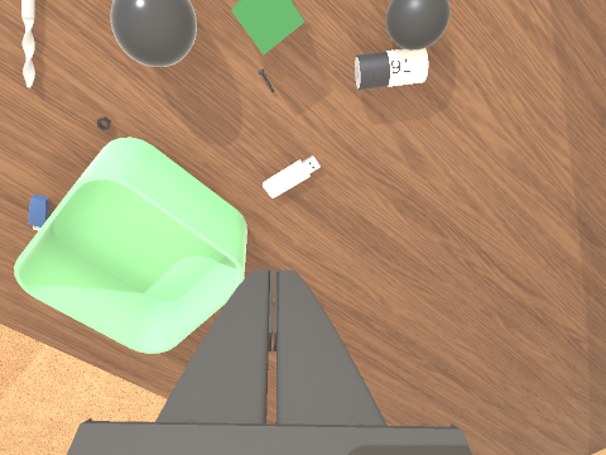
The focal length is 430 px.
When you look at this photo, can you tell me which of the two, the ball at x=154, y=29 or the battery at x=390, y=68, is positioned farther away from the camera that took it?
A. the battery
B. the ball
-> A.
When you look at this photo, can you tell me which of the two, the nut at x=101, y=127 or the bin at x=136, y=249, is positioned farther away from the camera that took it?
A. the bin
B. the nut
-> A.
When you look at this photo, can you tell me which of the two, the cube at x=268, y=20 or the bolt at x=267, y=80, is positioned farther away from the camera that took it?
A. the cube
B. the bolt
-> B.
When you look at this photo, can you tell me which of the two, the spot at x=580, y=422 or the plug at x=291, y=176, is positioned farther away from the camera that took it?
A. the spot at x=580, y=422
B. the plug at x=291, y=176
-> A.
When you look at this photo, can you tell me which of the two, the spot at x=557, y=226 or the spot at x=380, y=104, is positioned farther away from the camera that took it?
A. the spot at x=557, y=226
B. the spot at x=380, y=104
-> A.
